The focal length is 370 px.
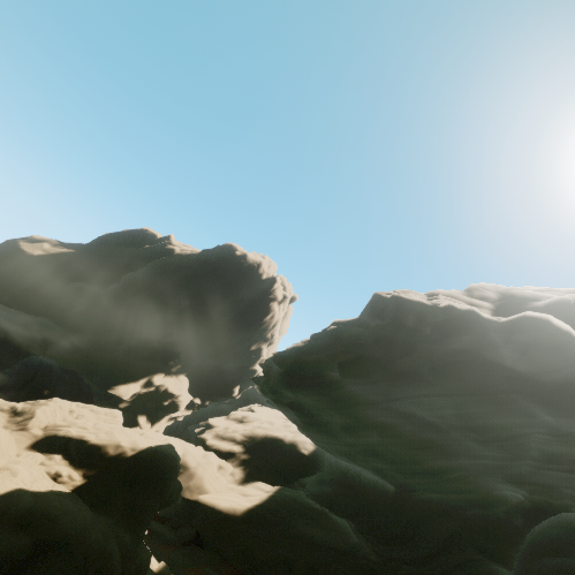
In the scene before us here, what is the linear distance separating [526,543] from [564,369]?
8904 millimetres

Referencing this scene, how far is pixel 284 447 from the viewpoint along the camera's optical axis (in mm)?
38081

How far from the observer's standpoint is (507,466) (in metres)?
18.1

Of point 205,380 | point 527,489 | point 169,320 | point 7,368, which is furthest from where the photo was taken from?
point 205,380

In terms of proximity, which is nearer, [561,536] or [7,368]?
[561,536]

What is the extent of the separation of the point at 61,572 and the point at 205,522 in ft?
65.1

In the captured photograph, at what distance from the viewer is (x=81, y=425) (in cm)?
1694

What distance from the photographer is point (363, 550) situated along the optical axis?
2305 centimetres

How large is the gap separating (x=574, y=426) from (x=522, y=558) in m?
10.1

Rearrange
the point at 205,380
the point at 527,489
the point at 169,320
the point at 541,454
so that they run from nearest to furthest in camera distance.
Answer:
the point at 541,454
the point at 527,489
the point at 169,320
the point at 205,380

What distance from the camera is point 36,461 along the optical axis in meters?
14.3

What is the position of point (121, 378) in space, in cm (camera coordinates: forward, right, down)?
(3585, -1689, 935)

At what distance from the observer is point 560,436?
1593cm

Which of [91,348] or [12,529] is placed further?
[91,348]

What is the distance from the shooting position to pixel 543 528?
850 cm

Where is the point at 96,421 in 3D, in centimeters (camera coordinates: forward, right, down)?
(1823, -1003, 704)

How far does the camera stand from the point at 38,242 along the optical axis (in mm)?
52589

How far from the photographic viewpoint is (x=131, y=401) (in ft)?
122

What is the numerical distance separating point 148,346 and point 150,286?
26.6 ft

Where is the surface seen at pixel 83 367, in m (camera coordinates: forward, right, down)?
(35.49, -20.59, 8.12)

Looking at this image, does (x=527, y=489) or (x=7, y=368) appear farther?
(x=7, y=368)

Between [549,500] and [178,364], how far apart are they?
34.6m

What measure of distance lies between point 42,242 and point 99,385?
29985mm
